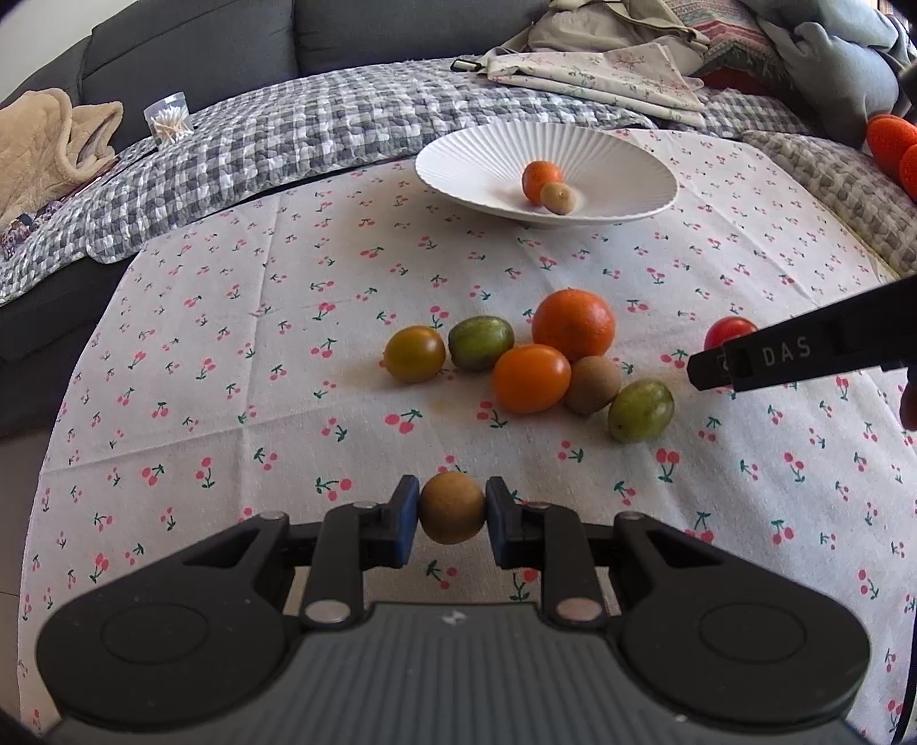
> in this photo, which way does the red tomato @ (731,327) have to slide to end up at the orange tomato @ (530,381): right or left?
left
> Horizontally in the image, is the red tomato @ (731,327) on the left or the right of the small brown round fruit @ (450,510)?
right
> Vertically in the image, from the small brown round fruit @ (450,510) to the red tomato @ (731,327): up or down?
up
